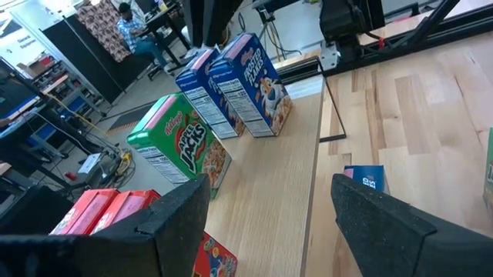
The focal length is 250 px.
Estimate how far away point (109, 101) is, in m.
4.872
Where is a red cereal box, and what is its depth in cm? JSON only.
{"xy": [216, 261], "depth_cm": 21.5}
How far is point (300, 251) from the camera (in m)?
0.217
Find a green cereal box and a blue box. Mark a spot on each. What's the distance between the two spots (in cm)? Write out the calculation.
Green cereal box: at (172, 138), depth ≈ 27.6 cm
Blue box: at (245, 77), depth ≈ 30.6 cm
Gap across the image ≈ 11.0 cm
Depth gap = 30.6 - 27.6 = 3.0 cm
Distance = sqrt(gap across the image^2 + depth gap^2) = sqrt(11.0^2 + 3.0^2) = 11.4 cm
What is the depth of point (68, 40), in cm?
434.3
